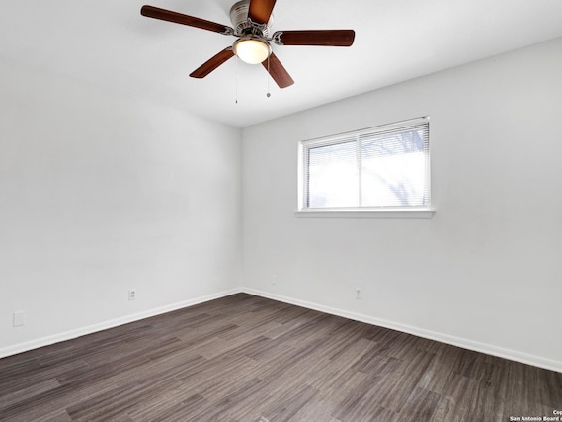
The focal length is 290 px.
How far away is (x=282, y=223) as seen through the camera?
4051 millimetres

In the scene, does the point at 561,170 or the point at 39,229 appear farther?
the point at 39,229

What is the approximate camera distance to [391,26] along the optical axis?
2.11 meters

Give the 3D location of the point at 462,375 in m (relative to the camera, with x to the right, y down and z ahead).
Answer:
(1.36, 1.23, 2.17)

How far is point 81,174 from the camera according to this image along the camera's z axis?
9.52 feet

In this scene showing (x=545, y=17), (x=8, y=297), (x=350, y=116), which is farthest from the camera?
(x=350, y=116)

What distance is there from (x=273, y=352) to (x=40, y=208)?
2.51m

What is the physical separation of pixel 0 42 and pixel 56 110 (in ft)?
1.99

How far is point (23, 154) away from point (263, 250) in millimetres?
2907

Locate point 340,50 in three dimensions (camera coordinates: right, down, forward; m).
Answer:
(0.50, -1.34, 2.40)

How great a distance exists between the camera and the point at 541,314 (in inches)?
90.1

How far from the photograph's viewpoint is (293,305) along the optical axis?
385cm

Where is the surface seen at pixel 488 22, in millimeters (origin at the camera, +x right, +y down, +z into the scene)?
(1488, -1354, 2071)

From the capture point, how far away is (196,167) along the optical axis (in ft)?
13.0

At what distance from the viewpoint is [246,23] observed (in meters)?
1.83

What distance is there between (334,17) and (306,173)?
83.6 inches

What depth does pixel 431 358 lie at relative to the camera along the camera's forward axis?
7.94 feet

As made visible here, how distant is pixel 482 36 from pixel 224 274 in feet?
12.9

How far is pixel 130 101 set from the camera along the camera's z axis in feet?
10.8

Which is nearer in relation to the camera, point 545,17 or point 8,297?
point 545,17

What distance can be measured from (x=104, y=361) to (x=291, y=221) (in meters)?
2.51

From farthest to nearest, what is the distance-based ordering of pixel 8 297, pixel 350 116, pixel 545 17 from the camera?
pixel 350 116 → pixel 8 297 → pixel 545 17

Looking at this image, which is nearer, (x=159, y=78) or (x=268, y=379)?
(x=268, y=379)
